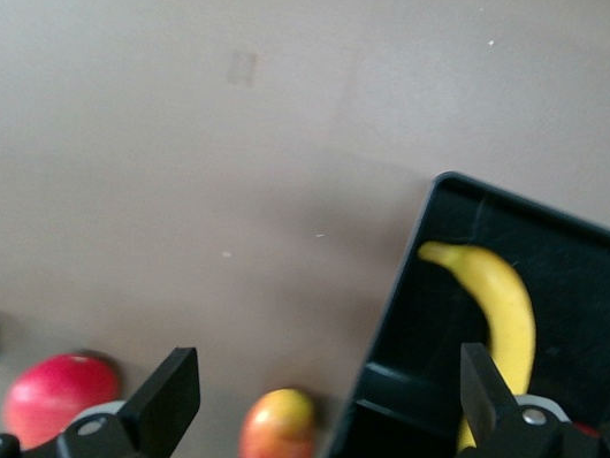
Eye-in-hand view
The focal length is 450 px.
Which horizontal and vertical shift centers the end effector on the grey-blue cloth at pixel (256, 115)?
no grey-blue cloth visible
